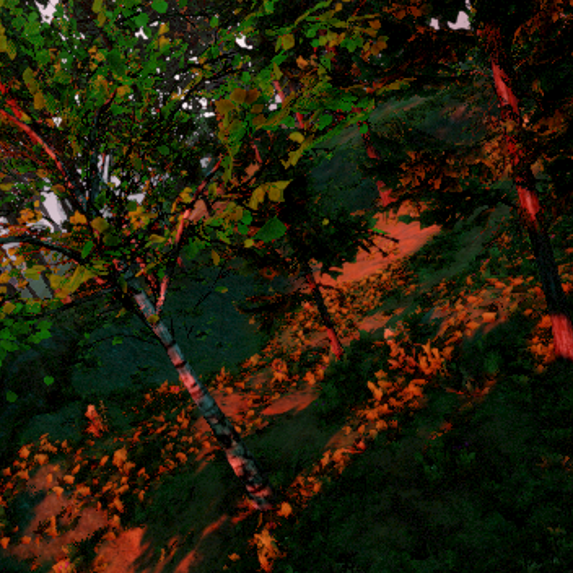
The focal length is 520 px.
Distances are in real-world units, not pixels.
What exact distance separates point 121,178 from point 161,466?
5.70m

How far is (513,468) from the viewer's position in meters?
5.68

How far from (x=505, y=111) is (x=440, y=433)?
12.2ft

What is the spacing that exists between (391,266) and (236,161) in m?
8.90

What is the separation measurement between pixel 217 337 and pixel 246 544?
36.4 feet

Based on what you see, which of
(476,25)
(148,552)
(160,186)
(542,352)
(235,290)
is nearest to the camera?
(476,25)

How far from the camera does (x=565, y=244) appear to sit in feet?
40.4

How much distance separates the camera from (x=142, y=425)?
1091 cm

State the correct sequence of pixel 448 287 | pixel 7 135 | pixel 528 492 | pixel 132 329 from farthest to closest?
1. pixel 132 329
2. pixel 448 287
3. pixel 7 135
4. pixel 528 492

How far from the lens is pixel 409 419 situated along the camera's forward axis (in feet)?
23.9

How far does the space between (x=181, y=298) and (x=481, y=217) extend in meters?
14.4

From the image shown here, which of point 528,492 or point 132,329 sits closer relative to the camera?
point 528,492

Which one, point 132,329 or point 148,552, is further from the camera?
point 132,329

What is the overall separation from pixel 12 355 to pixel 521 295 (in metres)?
11.3

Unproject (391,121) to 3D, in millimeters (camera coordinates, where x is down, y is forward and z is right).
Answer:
(-9628, 33105, 6159)

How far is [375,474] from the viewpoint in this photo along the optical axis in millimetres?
6185

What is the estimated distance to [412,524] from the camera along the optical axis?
5.26m

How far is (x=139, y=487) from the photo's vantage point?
8.82m

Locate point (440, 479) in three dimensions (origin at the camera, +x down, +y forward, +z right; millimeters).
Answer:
(2180, 5726, 1711)

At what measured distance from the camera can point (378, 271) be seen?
18751 mm

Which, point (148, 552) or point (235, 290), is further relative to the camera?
point (235, 290)

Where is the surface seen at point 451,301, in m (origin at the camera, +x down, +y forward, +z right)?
(0.34, 9.74, 2.98)

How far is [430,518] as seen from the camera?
532cm
